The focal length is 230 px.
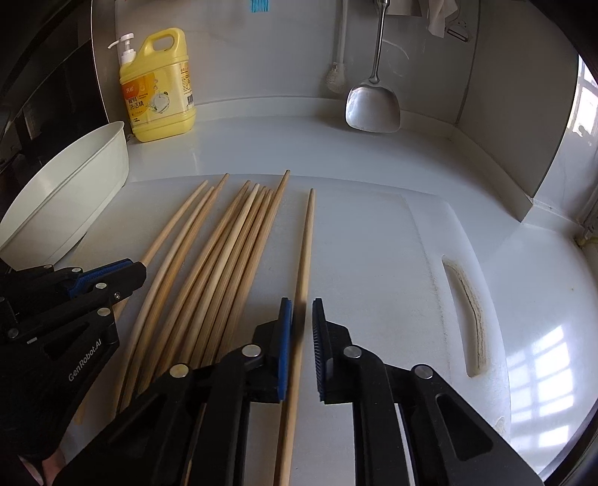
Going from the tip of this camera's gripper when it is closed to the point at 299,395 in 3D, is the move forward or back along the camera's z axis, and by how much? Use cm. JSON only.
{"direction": "back", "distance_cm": 2.7}

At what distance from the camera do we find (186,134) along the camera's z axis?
1.115ft

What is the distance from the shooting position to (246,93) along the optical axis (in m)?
0.359

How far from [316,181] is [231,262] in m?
0.121

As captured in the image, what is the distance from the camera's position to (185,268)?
0.475 feet

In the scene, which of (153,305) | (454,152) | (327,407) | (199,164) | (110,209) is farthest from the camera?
(454,152)

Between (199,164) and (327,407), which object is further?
(199,164)

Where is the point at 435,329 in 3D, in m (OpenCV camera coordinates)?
(0.087, 0.048, 0.124)

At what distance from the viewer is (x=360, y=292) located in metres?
0.141

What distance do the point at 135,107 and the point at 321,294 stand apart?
45.7 centimetres

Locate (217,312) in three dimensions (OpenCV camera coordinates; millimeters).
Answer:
(-48, 33, 124)

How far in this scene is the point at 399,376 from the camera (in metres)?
0.065

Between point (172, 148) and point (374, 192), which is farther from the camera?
point (172, 148)

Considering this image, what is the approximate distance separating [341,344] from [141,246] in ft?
0.568

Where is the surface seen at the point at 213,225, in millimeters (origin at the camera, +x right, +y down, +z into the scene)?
(-69, -23, 172)

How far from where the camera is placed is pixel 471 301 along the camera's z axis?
0.459ft

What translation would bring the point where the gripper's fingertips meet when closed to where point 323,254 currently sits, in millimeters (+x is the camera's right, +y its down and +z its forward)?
(15, -37, 30)

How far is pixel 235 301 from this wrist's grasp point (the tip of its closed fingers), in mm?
40

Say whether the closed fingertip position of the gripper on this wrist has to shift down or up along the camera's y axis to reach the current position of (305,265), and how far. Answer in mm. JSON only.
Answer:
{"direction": "up", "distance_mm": 30}

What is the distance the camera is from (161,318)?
12.0 cm

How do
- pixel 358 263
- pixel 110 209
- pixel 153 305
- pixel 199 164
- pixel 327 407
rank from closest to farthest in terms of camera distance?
pixel 327 407 < pixel 153 305 < pixel 358 263 < pixel 110 209 < pixel 199 164

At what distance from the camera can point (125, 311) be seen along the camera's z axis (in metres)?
0.121

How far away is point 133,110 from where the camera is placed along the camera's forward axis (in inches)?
10.97

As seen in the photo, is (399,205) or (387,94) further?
(387,94)

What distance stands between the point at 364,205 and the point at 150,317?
0.187 meters

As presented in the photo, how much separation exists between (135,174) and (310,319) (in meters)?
0.313

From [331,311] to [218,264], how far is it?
76 mm
